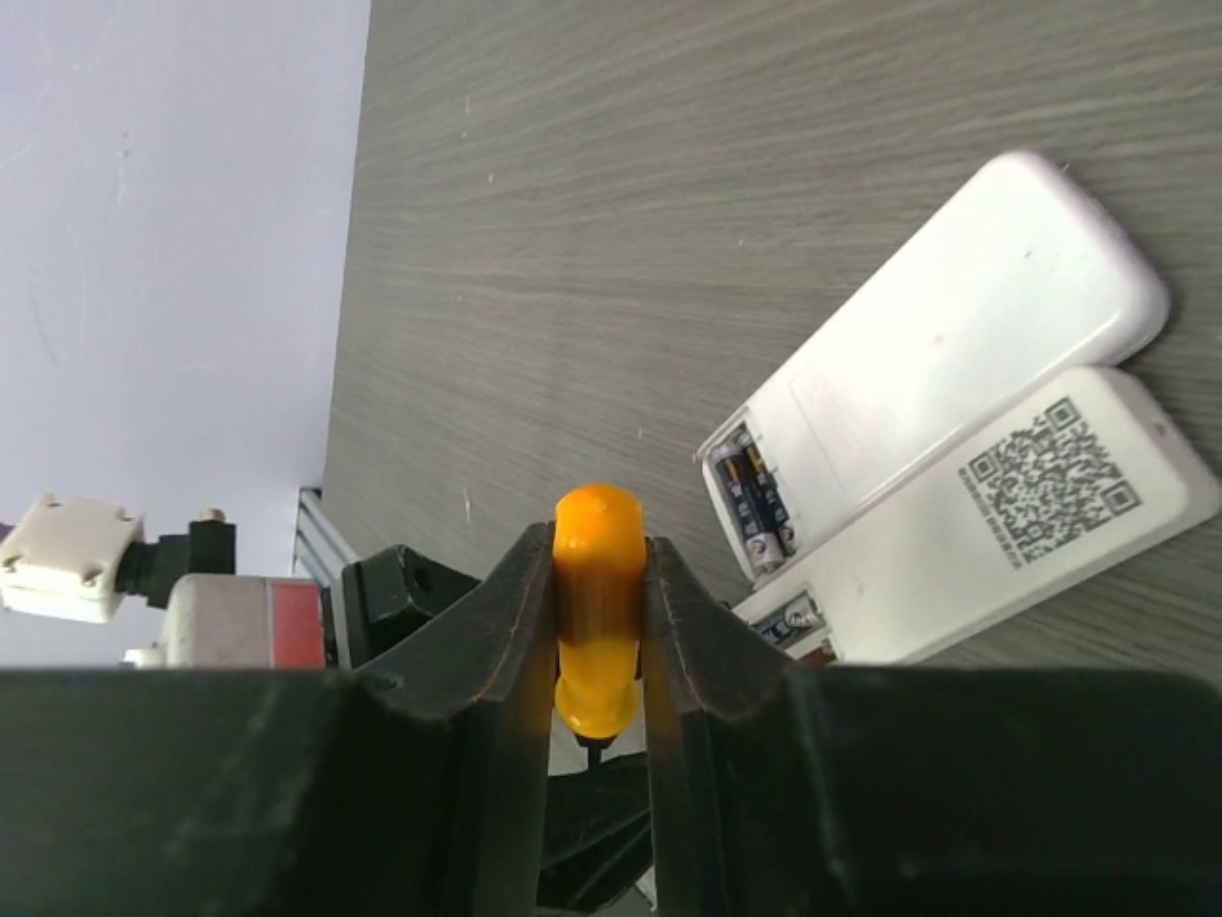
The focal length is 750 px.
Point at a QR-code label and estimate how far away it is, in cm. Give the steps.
Pixel: (1045, 486)
Endpoints: (985, 521), (1105, 449)
Size in the image = √((1105 - 985)² + (521 - 449)²) = 140 px
True size ≈ 2.8 cm
Distance from the camera = focal length × true size / size in the image = 750 × 2.8 / 140 = 15.0 cm
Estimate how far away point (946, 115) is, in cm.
19.7
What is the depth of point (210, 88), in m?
0.620
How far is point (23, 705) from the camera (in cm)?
3.3
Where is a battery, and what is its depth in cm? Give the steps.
Pixel: (760, 543)
Endpoints: (722, 446), (772, 570)
Size in the image = √((772 - 722)² + (570 - 446)²) = 134 px
True size ≈ 4.3 cm
Distance from the camera = focal length × true size / size in the image = 750 × 4.3 / 134 = 24.1 cm
